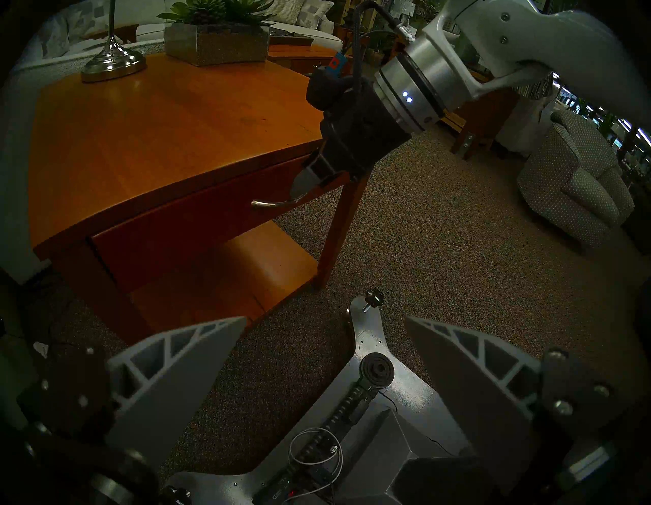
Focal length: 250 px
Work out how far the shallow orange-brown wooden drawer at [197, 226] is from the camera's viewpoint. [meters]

Close to 0.275 m.

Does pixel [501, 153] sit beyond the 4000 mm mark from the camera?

nope

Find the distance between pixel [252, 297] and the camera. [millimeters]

Roughly 705 mm.

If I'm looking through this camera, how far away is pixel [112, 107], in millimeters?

The camera is 292 mm from pixel [112, 107].

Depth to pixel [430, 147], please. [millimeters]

Depth: 2072 mm.

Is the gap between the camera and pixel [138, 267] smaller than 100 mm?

nope

